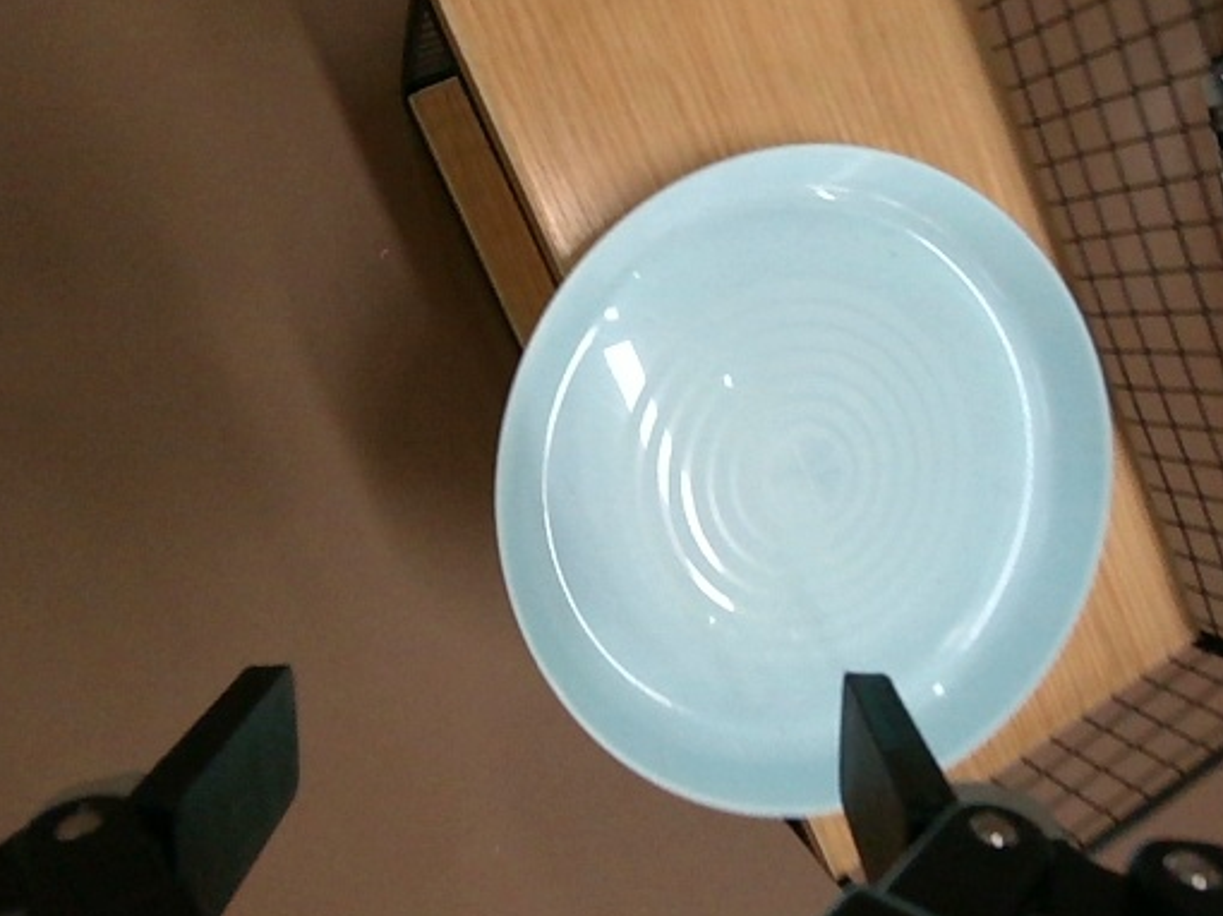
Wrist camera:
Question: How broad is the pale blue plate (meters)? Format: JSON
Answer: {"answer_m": 0.17}

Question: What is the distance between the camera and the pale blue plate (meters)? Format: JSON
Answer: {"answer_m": 0.26}

